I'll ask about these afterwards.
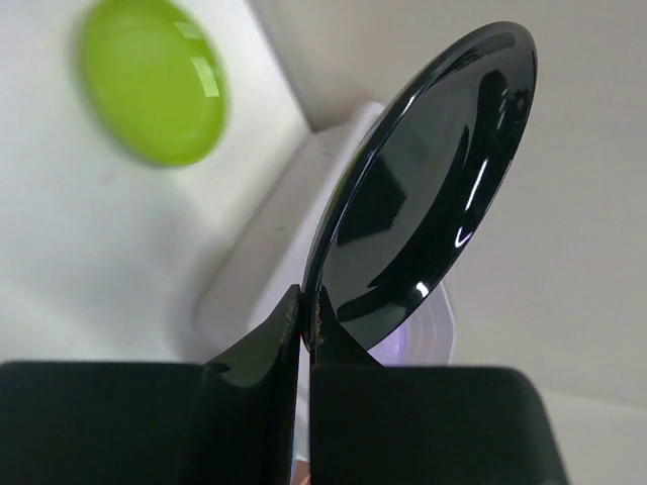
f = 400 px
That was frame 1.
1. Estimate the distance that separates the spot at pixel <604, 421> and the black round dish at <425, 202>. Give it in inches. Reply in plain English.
~38.4 in
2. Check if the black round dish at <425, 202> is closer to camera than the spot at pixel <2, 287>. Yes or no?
yes
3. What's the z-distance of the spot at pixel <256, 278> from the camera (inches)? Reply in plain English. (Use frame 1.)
It's about 14.5 in away.
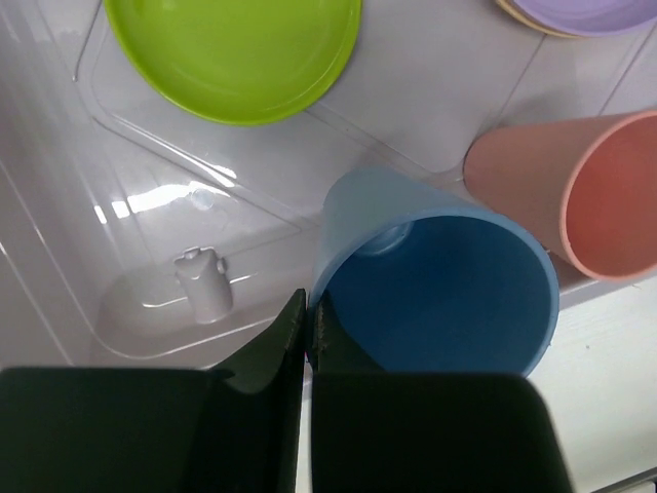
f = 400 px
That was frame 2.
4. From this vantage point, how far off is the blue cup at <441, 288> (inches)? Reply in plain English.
Estimated at 8.1 in.
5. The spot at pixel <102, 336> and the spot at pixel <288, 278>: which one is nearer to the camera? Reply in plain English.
The spot at pixel <102, 336> sits closer.
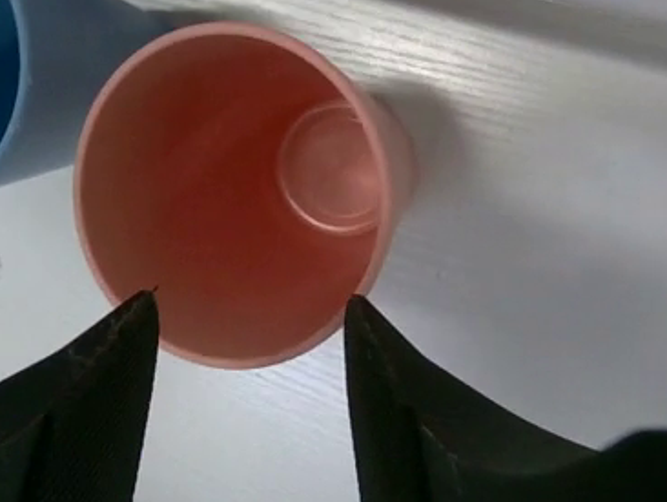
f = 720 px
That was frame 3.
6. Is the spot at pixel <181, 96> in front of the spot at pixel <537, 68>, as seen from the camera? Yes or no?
yes
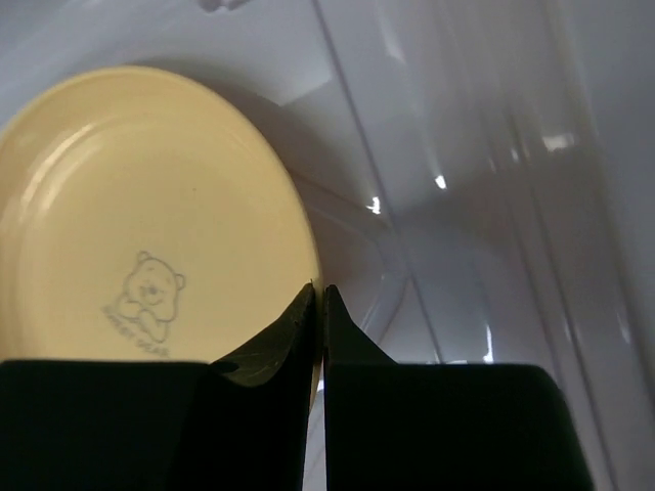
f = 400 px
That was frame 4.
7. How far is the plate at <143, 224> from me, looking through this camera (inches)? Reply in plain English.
Depth: 7.4 in.
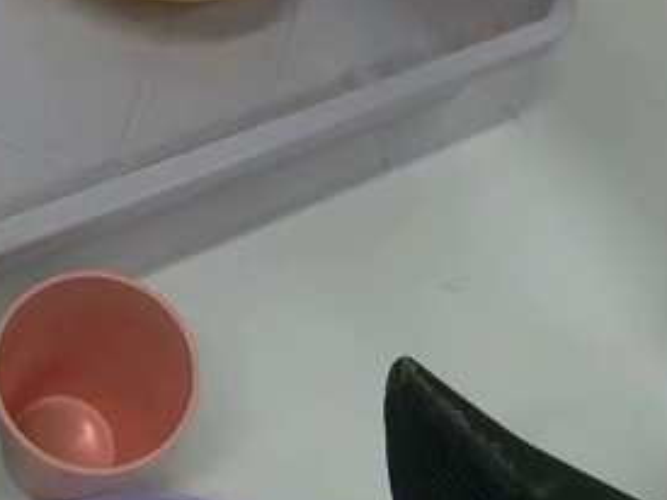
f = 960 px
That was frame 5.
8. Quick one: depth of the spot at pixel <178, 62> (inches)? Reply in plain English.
I'd estimate 24.2 in.
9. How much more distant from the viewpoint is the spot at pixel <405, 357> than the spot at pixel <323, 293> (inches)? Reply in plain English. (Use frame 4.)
It's 1.3 in farther away.
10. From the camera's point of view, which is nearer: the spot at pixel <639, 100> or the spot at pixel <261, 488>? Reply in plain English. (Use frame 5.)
That would be the spot at pixel <261, 488>.
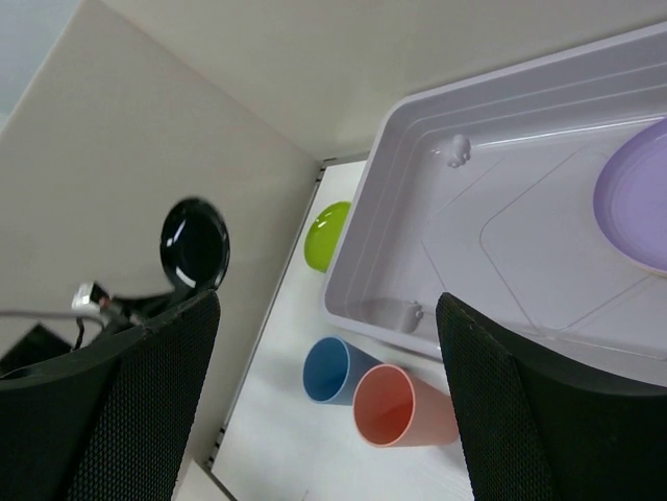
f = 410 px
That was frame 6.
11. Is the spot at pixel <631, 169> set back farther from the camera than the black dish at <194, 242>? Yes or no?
no
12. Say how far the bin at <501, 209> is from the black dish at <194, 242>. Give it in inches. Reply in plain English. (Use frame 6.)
My estimate is 17.2 in.
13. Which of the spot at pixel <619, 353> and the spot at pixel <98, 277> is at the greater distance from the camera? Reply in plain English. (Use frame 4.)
The spot at pixel <98, 277> is deeper.
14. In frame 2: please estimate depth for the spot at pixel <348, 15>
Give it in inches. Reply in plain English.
It's about 10.0 in away.
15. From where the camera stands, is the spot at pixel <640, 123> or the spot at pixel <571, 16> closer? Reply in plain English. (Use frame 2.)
That would be the spot at pixel <640, 123>.
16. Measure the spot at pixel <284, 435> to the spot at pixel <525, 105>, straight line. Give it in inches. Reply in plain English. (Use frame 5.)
approx 12.7 in
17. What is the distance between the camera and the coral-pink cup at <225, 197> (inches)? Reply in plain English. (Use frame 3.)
I'd estimate 9.9 in.
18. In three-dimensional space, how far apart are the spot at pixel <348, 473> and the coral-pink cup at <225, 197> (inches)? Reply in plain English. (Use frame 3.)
Around 5.5 in.
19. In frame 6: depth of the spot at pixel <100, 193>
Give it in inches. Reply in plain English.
Approximately 28.3 in.
